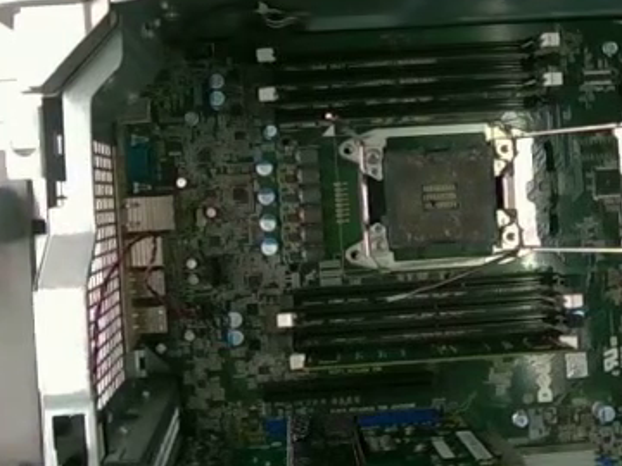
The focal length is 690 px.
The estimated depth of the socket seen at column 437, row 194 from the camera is 366 millimeters.
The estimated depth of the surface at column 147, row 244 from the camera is 330 millimeters.
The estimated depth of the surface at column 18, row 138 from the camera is 220 millimeters.
